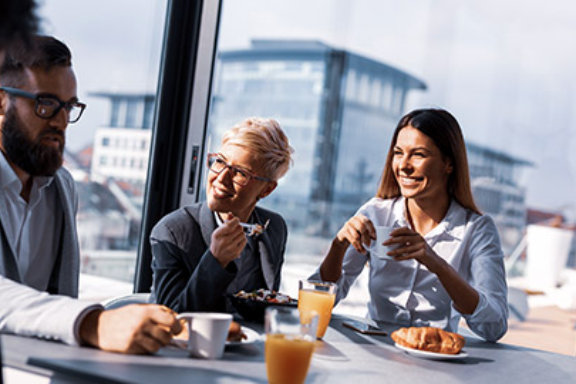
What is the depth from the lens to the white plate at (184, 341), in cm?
133.3
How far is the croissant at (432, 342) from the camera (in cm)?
147.0
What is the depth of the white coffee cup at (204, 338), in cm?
119.4
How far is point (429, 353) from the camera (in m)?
1.439
